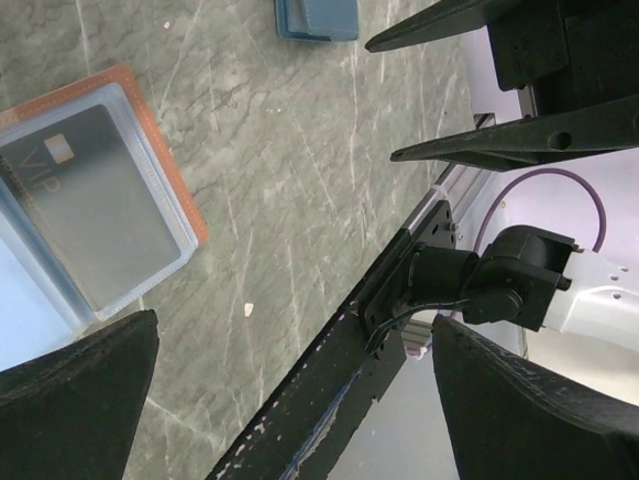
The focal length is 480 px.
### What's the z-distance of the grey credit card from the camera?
210 mm

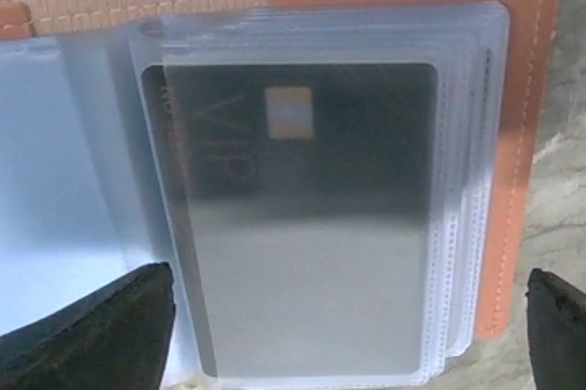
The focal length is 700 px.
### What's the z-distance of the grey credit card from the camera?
136 mm

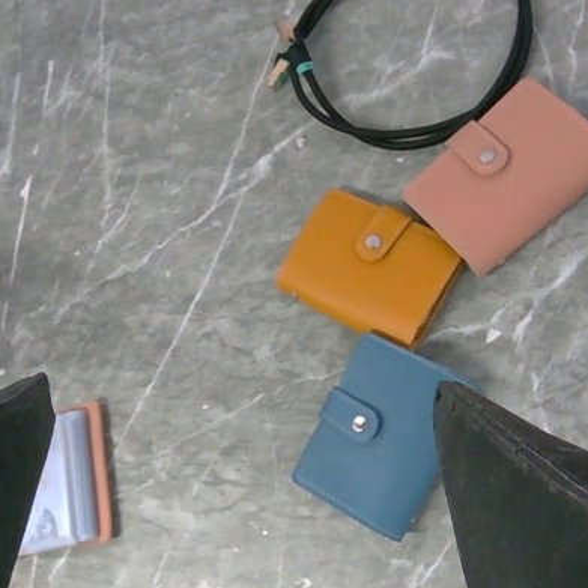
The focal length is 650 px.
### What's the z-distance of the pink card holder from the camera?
386 mm

